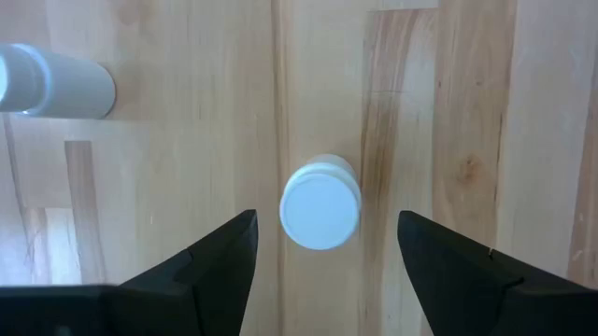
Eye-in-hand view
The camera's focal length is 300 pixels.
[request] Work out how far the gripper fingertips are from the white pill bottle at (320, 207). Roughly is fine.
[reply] ~27 millimeters
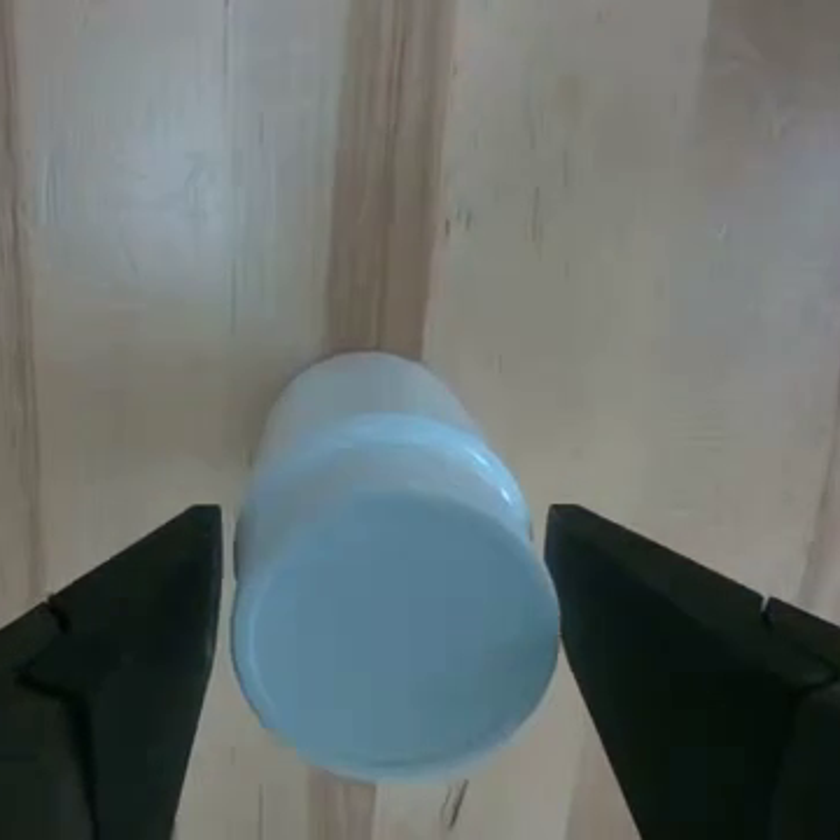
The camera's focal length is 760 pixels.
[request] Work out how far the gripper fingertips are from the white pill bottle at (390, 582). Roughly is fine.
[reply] ~28 millimeters
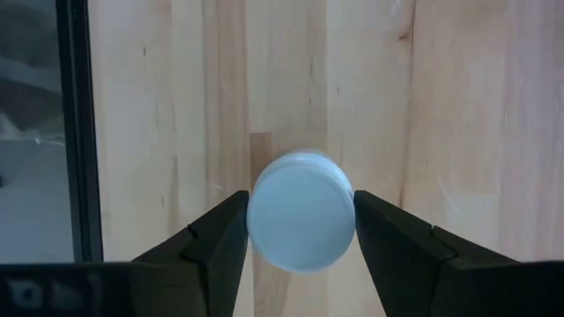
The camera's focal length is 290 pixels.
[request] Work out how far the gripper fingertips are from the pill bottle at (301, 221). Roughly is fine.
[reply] ~20 millimeters
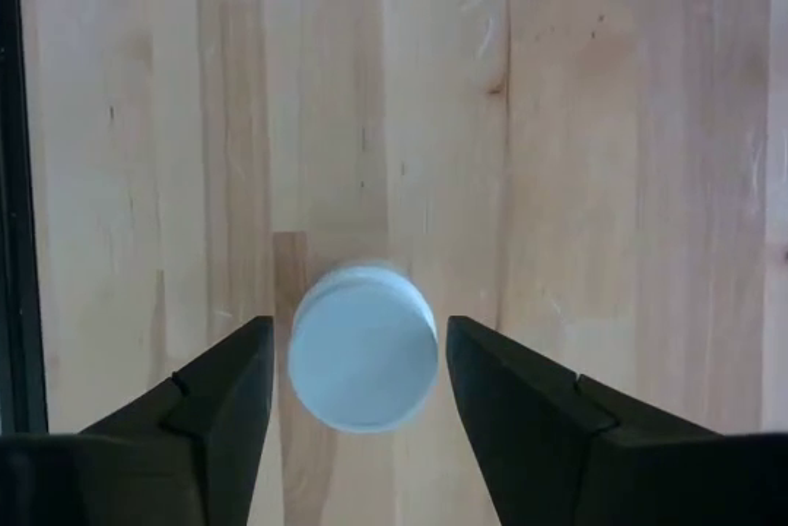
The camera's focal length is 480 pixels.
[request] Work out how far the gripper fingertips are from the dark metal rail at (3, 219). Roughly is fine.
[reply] ~164 millimeters
